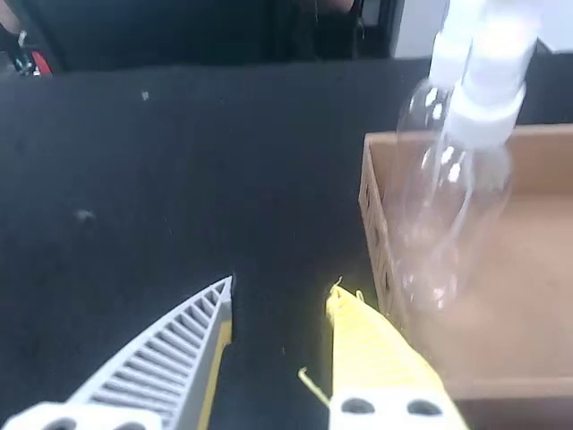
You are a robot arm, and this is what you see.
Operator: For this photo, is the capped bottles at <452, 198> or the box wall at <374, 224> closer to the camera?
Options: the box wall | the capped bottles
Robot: the capped bottles
